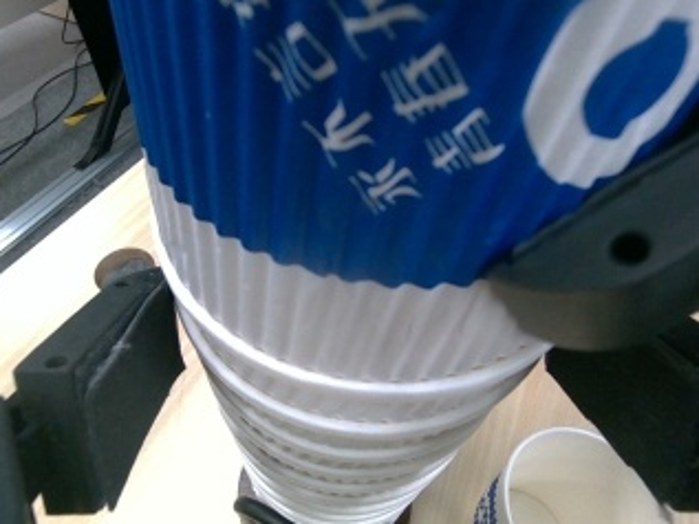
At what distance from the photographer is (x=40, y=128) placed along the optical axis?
4.786ft

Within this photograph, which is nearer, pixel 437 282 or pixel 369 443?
pixel 437 282

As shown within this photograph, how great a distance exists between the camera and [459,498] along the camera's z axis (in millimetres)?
310

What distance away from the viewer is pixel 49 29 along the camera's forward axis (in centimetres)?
164.3

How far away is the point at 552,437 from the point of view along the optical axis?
0.828 ft

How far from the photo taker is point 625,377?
0.075 m

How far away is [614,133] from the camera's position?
38mm

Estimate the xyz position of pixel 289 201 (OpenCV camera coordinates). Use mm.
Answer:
(-6, -6, 46)

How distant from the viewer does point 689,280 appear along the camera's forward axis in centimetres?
4.4

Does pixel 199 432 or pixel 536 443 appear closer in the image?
pixel 536 443

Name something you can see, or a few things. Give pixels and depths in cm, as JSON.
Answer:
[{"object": "blue cup", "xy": [358, 131], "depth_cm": 4.0}]

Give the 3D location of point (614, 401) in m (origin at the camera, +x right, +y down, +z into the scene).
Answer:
(0.042, 0.022, 0.078)

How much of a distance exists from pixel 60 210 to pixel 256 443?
1.435 meters

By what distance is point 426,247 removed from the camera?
47mm

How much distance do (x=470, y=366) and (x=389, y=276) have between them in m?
0.021

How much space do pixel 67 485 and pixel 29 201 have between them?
148.4cm

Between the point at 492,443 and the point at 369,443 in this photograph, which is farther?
the point at 492,443

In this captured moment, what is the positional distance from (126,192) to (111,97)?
43.14 inches
